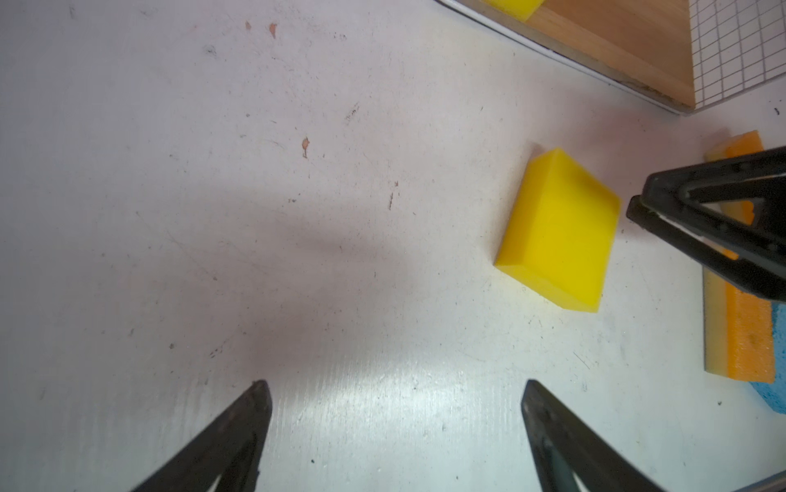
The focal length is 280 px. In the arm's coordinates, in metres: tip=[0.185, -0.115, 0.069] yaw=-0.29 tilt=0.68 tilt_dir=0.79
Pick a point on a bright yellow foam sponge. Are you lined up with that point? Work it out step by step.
Bright yellow foam sponge: at (555, 250)
Where the gripper would land if it went straight down: (352, 354)
Error right in the picture ~ 0.123 m
Error up in the picture ~ 0.056 m
Picture right, in the arm's axes = (cos(yaw), sin(yaw)) = (cos(-0.29), sin(-0.29)) = (0.958, -0.286)
Picture up, in the arm's axes = (-sin(yaw), cos(yaw)) = (0.286, 0.958)
Move = error right * picture right + error up * picture up = 0.123 * (0.958, -0.286) + 0.056 * (0.286, 0.958) = (0.134, 0.018) m
Target = tip + move = (0.185, -0.115) + (0.134, 0.018) = (0.319, -0.097) m
Distance to move = sqrt(0.134**2 + 0.018**2) = 0.135 m
Lined up (within 0.02 m)? 0.135 >= 0.02, so no
